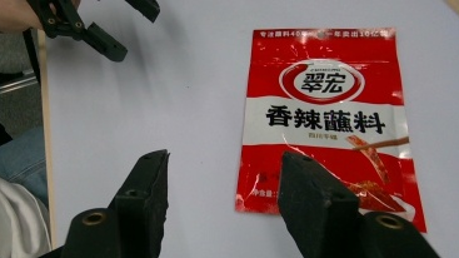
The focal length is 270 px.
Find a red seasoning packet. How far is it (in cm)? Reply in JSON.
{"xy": [325, 113], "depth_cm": 27.8}
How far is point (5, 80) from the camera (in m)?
1.16
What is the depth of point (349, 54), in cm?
30.7
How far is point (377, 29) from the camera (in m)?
0.31
